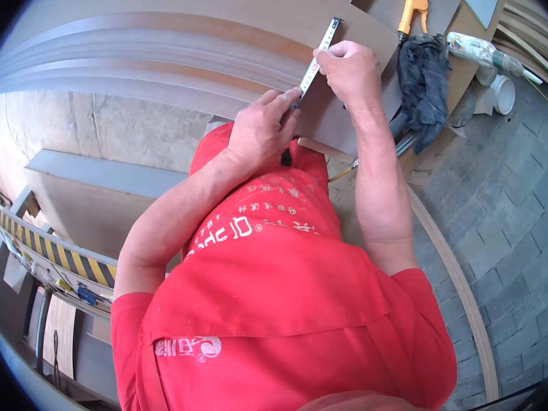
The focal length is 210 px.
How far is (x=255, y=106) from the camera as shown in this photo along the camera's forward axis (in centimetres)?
28.7

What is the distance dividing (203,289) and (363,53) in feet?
1.129

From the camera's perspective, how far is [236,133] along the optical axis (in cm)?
30.9

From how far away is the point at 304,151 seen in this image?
0.465m

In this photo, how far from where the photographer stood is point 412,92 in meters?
0.302

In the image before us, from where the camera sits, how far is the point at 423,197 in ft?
5.446

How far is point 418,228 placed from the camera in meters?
1.670

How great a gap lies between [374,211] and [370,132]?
5.02 inches

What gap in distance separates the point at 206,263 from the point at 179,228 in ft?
0.301

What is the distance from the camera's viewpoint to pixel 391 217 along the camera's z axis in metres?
0.293

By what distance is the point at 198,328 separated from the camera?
156mm

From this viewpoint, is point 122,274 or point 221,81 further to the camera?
point 221,81

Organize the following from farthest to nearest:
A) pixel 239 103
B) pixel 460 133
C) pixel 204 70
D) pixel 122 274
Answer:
pixel 460 133
pixel 239 103
pixel 204 70
pixel 122 274

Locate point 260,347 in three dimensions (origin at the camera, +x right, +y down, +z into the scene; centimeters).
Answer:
(-1.3, 12.0, 14.9)

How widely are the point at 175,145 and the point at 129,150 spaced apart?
0.447m

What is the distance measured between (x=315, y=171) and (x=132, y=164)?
1.620 metres

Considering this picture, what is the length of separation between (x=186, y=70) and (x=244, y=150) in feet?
0.614

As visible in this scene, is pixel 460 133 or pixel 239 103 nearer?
pixel 239 103

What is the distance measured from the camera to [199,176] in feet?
0.990

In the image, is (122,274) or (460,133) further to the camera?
(460,133)

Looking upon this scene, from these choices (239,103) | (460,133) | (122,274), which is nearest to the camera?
(122,274)

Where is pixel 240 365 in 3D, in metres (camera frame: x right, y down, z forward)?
(-0.029, 0.130, 0.133)

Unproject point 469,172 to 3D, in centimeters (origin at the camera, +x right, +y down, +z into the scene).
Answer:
(162.4, -26.9, 116.8)
